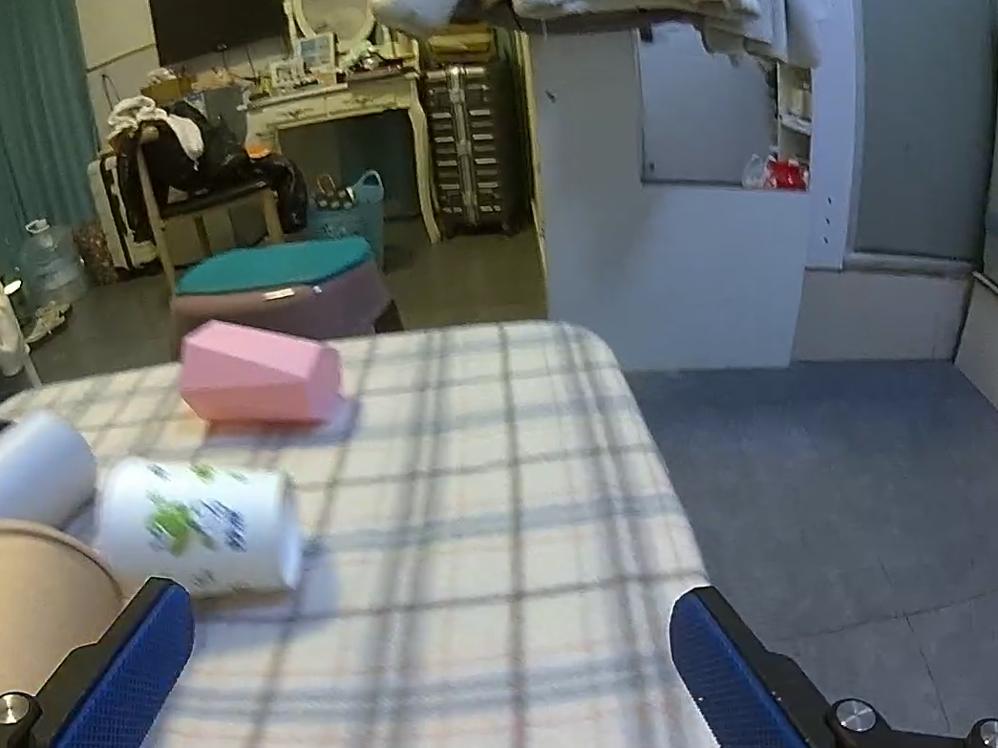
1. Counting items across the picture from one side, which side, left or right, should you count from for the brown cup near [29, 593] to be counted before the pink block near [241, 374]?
left
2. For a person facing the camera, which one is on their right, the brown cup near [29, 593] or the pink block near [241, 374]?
the brown cup
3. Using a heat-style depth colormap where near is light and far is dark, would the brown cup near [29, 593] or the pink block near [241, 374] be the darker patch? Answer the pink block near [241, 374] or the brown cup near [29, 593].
the pink block
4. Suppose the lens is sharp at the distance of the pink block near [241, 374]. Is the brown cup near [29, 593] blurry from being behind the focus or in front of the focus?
in front of the focus
